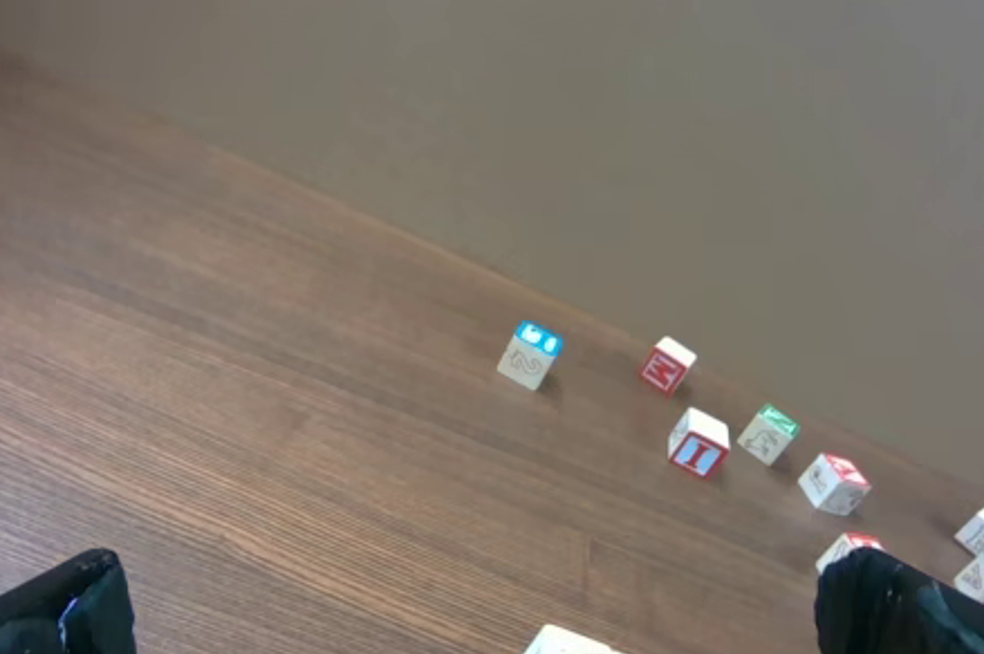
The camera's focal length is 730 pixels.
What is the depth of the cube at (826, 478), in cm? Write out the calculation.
True span ≈ 4.1 cm
Edges: (811, 463), (855, 507)
Span in the image = sqrt((855 - 811)^2 + (507 - 463)^2) = 62 px
Depth = focal length * true span / span in the image = 730 * 4.1 / 62 = 48.3 cm
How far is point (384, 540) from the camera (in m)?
0.325
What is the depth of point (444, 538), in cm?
34.1
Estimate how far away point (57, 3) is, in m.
0.575
